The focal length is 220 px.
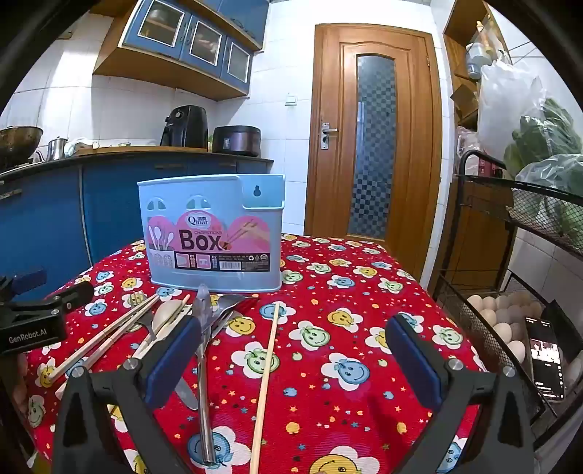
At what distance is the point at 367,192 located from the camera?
1.34 meters

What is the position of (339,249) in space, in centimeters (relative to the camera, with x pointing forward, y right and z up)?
(45.2, 9.6, 0.9)

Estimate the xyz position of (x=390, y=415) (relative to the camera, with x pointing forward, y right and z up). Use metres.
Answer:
(0.113, 0.068, -0.111)

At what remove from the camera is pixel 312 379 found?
0.496 ft

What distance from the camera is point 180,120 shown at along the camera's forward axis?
902mm

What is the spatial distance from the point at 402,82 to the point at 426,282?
1368 millimetres

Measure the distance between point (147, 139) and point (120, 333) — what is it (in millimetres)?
1331

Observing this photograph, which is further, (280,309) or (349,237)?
(349,237)

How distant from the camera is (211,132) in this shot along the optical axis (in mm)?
1524

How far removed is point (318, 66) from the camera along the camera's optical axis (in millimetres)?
1129

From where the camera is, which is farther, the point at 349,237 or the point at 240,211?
the point at 349,237

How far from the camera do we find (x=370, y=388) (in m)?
0.14

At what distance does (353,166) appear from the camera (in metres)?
1.31

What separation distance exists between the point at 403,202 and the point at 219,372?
141.9 cm

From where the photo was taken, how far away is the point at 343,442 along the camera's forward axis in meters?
0.10

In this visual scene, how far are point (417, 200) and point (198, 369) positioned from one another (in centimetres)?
145.6

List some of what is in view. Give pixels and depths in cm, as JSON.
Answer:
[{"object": "counter", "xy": [146, 160], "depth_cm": 60.5}, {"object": "utensil box", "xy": [215, 241], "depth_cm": 24.9}, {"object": "table", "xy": [364, 292], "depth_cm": 28.6}, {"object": "lone stick", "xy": [268, 368], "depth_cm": 15.9}]
